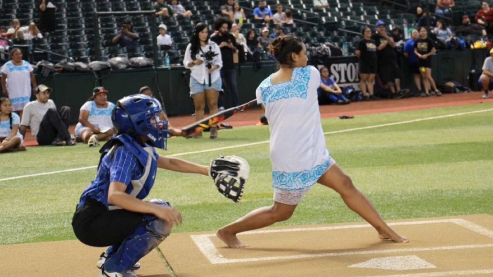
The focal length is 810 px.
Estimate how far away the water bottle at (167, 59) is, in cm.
2112.5
